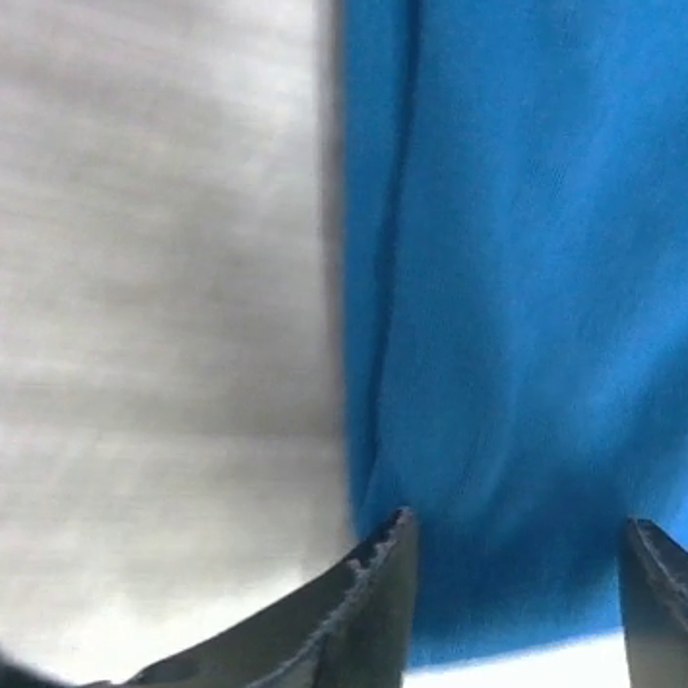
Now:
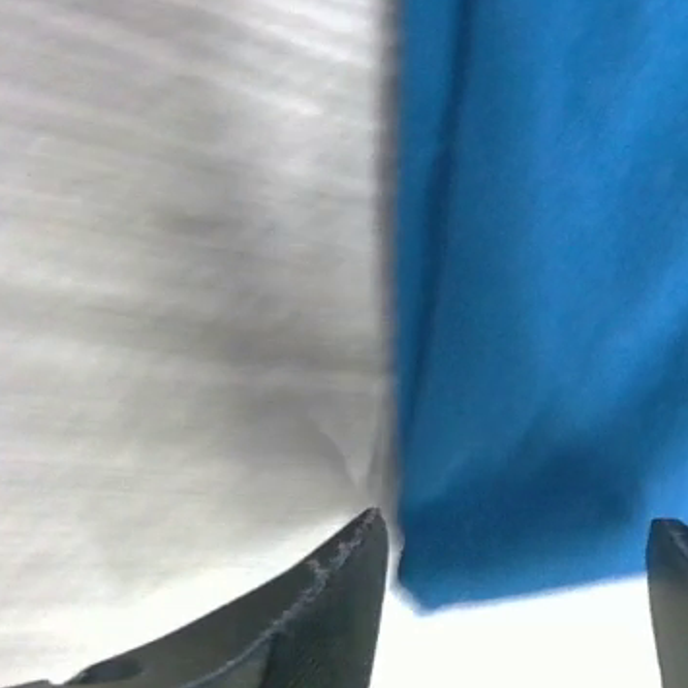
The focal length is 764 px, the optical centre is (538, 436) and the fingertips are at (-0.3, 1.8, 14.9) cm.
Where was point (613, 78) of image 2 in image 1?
[568, 141]
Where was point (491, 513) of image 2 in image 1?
[463, 568]
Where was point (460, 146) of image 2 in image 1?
[407, 213]
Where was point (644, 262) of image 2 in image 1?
[608, 322]
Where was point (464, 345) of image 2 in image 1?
[419, 411]
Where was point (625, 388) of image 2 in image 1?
[594, 445]
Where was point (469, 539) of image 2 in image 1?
[441, 596]
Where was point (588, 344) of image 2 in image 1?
[553, 404]
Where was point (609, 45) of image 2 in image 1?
[563, 108]
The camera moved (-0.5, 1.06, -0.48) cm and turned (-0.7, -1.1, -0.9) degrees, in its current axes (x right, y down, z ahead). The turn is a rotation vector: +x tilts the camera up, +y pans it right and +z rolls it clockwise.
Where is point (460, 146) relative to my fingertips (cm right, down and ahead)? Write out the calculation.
Match in image 1: (407, 213)
Lens distortion: small
Corrected for the turn = (407, 213) rotated by (0.7, 1.1, 0.9) degrees = (425, 202)
Parallax in y = 202 - 146 = 56 px
Pixels from centre = 202 - 436 = -234 px
Depth = (focal length · move down - pixels from centre · move ahead) / parallax = (764 · 1.06 - (-234) · (-0.48)) / 56 = (809.84 - 112.32) / 56 = 697.52 / 56 = 12.5 cm
Right of the camera = (x - centre x) · depth / focal length = (460 - 538) · 12.5 / 764 = -1.3 cm
Down from the camera = (y - centre y) · depth / focal length = (146 - 436) · 12.5 / 764 = -4.7 cm
Offset = (right, down, depth) - fingertips = (-1.3, -4.7, 12.5) - (-0.3, 1.8, 14.9) = (-1.0, -6.5, -2.4) cm
Would the fingertips close on that exact spot? no
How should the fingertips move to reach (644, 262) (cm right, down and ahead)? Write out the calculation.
Match in image 1: (608, 322)
Lens distortion: small
Corrected for the turn = (608, 322) rotated by (0.7, 1.1, 0.9) degrees = (625, 313)
Parallax in y = 313 - 262 = 51 px
Pixels from centre = 313 - 436 = -123 px
Depth = (focal length · move down - pixels from centre · move ahead) / parallax = (764 · 1.06 - (-123) · (-0.48)) / 51 = (809.84 - 59.04) / 51 = 750.8 / 51 = 14.7 cm
Right of the camera = (x - centre x) · depth / focal length = (644 - 538) · 14.7 / 764 = 2.0 cm
Down from the camera = (y - centre y) · depth / focal length = (262 - 436) · 14.7 / 764 = -3.3 cm
Offset = (right, down, depth) - fingertips = (2.0, -3.3, 14.7) - (-0.3, 1.8, 14.9) = (2.3, -5.1, -0.2) cm
Would the fingertips close on that exact spot? no
